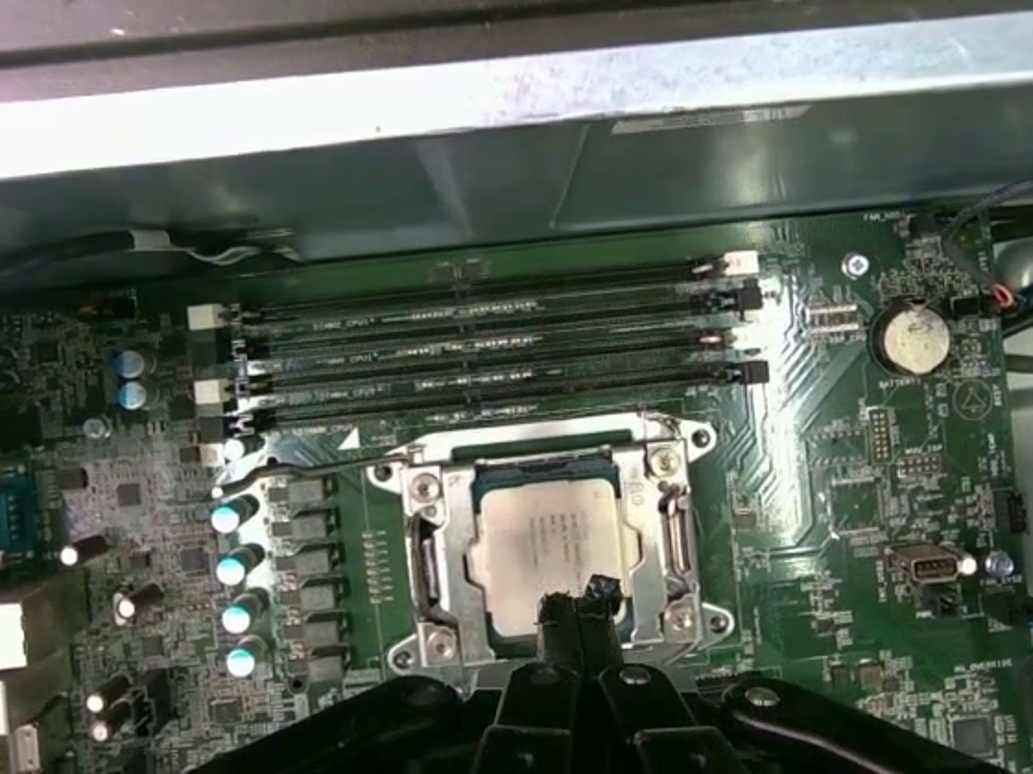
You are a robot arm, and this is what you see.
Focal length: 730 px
- Which direction, right or left in the image, do you nudge the metal-framed socket at pixel (427, 535) to move it nearer the coin battery at pixel (908, 338)? Answer in JSON.
- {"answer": "right"}
- If the coin battery at pixel (908, 338) were shoved to the right across the picture, would it head toward the middle or the edge? Answer in JSON.
- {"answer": "the edge"}
- Suppose the green motherboard at pixel (831, 496) gets nudged to the right in the picture; would it end up more centred? Answer in JSON.
- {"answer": "no"}
